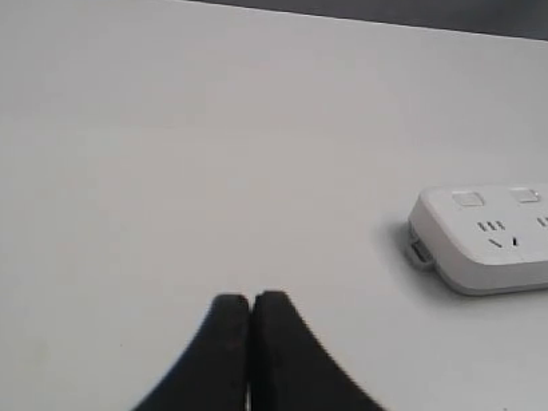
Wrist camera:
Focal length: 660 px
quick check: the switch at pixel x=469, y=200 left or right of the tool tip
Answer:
My answer: right.
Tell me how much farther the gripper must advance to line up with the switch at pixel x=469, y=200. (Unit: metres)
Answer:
Estimated 0.276 metres.
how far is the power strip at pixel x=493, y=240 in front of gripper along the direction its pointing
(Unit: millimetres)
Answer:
242 millimetres forward.
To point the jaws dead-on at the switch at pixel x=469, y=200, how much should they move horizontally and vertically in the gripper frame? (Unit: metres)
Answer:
Move the gripper 0.135 metres right and 0.075 metres down.
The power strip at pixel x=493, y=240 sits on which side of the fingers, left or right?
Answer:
Going by the photo, right.
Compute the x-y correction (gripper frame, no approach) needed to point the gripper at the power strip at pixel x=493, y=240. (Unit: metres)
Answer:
It's 0.140 metres right and 0.087 metres down.
